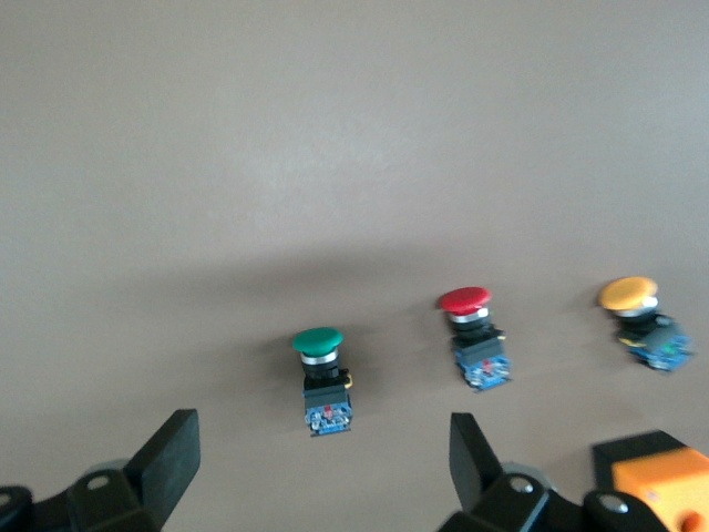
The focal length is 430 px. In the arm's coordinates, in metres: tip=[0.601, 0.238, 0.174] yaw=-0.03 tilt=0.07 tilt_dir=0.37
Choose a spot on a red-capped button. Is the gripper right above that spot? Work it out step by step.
Red-capped button: at (475, 336)
Where the gripper would land: (326, 320)
Offset right in the image ≈ 0.117 m
Offset up in the image ≈ -0.011 m
Image right, in the arm's axes = (cos(yaw), sin(yaw)) = (cos(-0.03), sin(-0.03)) = (1.000, -0.030)
Image up, in the arm's axes = (-sin(yaw), cos(yaw)) = (0.030, 1.000)
Move = offset right × image right + offset up × image up = 0.117 × (1.000, -0.030) + (-0.011) × (0.030, 1.000) = (0.117, -0.015) m
Target = tip + move = (0.601, 0.238) + (0.117, -0.015) = (0.718, 0.223) m
Length of the move = √(0.117² + (-0.015)²) = 0.118 m
Lined up (within 0.02 m)? 0.118 ≥ 0.02, so no
